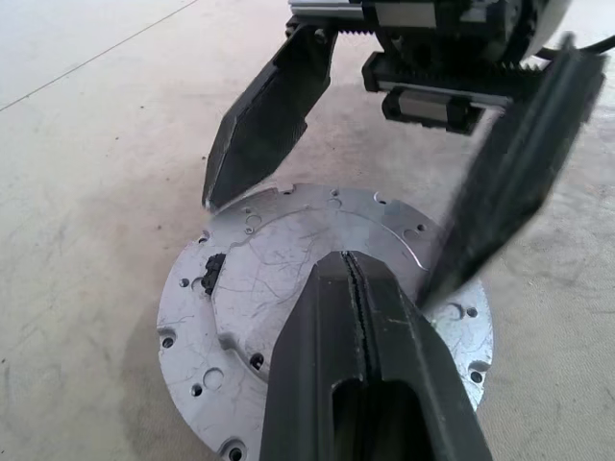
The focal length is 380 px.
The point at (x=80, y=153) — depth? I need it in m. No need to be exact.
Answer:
About 0.19 m from the camera.
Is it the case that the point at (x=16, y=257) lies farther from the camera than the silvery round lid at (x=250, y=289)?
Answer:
yes
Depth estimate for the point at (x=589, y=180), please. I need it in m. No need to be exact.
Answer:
Somewhere near 0.18 m.
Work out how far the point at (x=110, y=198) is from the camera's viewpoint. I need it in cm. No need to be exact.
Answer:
The depth is 17 cm.
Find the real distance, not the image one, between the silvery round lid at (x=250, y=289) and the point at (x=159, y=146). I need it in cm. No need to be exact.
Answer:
Estimated: 12 cm.
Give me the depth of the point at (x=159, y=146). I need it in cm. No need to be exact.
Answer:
I'd say 19 cm.
